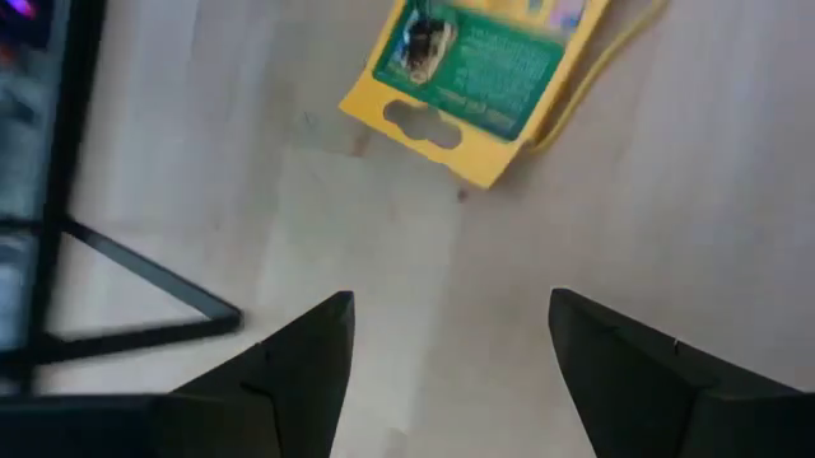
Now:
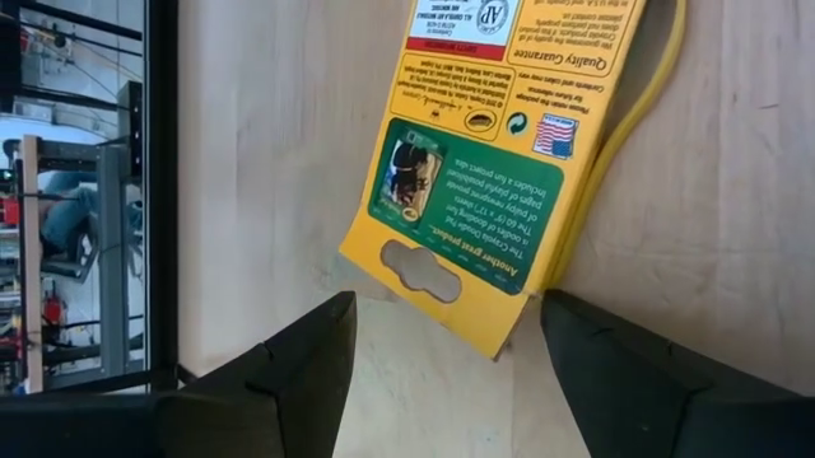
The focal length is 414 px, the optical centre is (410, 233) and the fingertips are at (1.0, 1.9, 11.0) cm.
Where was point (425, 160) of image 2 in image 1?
[442, 29]
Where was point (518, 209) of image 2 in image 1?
[525, 71]
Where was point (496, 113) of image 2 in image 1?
out of view
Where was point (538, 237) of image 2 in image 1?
[538, 94]
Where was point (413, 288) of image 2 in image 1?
[415, 138]
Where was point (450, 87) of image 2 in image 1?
out of view
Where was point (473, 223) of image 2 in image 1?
[480, 83]
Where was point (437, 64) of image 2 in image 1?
out of view
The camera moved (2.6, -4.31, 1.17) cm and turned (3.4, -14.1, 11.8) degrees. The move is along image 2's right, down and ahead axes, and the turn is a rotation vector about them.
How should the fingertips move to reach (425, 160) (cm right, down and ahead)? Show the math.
Match in image 1: (442, 29)
Lens distortion: small
Corrected for the turn = (442, 29) rotated by (-3.4, 14.1, -11.8) degrees = (504, 39)
Disparity in y = 39 − 160 = -121 px
Pixels from centre = 39 − 233 = -194 px
Depth = (focal length × move down − pixels from centre × move ahead) / disparity = (414 × (-4.31) − (-194) × 1.17) / (-121) = (-1784.34 − (-226.98)) / (-121) = -1557.36 / (-121) = 12.9 cm
Right of the camera = (x − centre x) × depth / focal length = (425 − 410) × 12.9 / 414 = 0.5 cm
Down from the camera = (y − centre y) × depth / focal length = (160 − 233) × 12.9 / 414 = -2.3 cm
Offset = (right, down, depth) − fingertips = (0.5, -2.3, 12.9) − (1.0, 1.9, 11.0) = (-0.5, -4.2, 1.9) cm
If I closed now, would that point be between the fingertips? no
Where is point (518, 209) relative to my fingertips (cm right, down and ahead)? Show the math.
Match in image 1: (525, 71)
Lens distortion: small
Corrected for the turn = (525, 71) rotated by (-3.4, 14.1, -11.8) degrees = (603, 53)
Disparity in y = 53 − 209 = -156 px
Pixels from centre = 53 − 233 = -180 px
Depth = (focal length × move down − pixels from centre × move ahead) / disparity = (414 × (-4.31) − (-180) × 1.17) / (-156) = (-1784.34 − (-210.6)) / (-156) = -1573.74 / (-156) = 10.1 cm
Right of the camera = (x − centre x) × depth / focal length = (518 − 410) × 10.1 / 414 = 2.6 cm
Down from the camera = (y − centre y) × depth / focal length = (209 − 233) × 10.1 / 414 = -0.6 cm
Offset = (right, down, depth) − fingertips = (2.6, -0.6, 10.1) − (1.0, 1.9, 11.0) = (1.6, -2.5, -0.9) cm
If I closed now, would that point be between the fingertips? no
